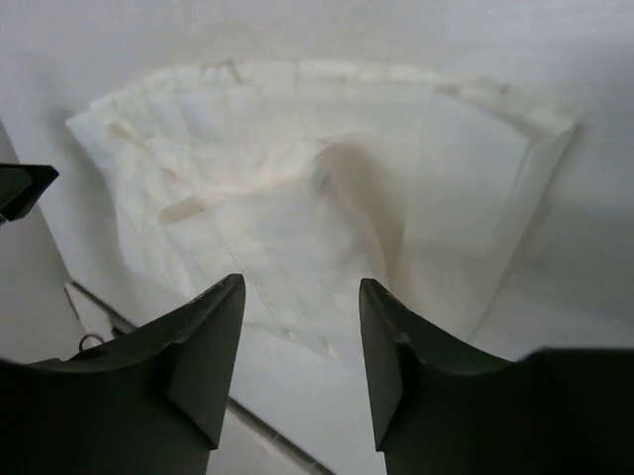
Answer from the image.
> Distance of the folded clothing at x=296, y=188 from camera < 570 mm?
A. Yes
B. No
A
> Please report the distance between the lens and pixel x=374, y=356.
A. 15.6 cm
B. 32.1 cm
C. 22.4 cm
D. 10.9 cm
D
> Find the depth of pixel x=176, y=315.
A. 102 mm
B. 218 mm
A
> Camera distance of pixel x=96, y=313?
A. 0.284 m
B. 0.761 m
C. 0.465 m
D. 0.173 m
B
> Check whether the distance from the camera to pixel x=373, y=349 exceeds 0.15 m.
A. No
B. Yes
A
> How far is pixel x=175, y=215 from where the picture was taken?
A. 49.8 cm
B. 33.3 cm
B
